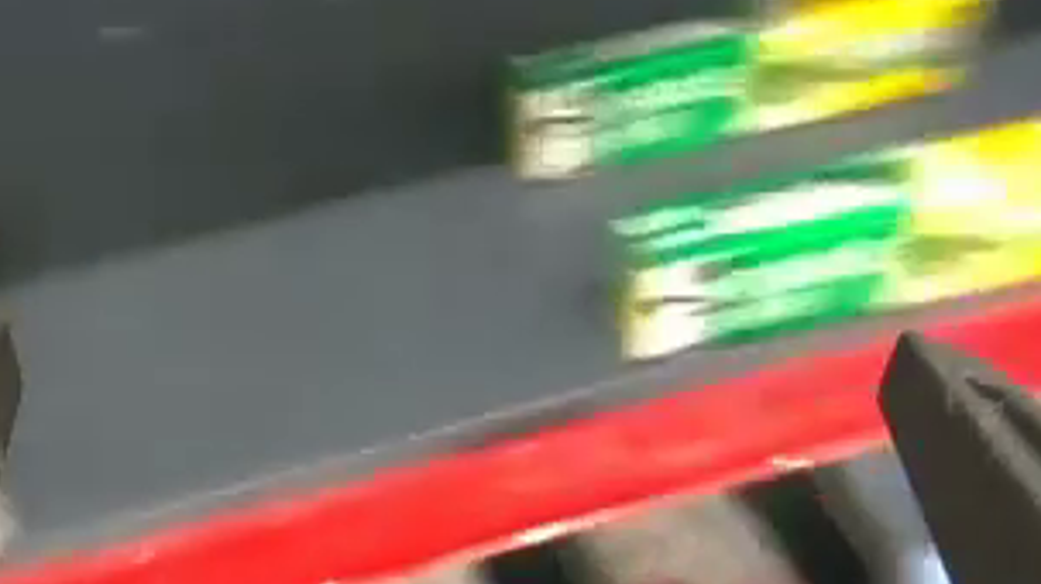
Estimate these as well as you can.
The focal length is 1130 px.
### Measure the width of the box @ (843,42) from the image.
4.6 cm

